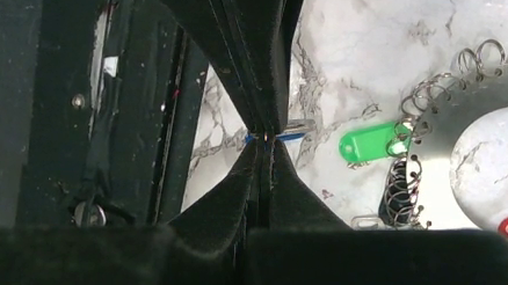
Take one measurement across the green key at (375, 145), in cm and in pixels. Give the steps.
True size ~ 2.2 cm
Edge pixels: (371, 126), (378, 157)
Apparent size = sqrt((378 - 371)**2 + (157 - 126)**2) = 32 px
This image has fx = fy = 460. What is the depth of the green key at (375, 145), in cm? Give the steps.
Depth = focal length * true size / apparent size = 460 * 2.2 / 32 = 31.6 cm
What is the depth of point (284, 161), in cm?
12.0
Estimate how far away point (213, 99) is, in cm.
34.1
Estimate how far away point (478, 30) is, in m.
0.286
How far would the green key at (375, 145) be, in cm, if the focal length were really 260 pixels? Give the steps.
Depth = focal length * true size / apparent size = 260 * 2.2 / 32 = 17.9 cm
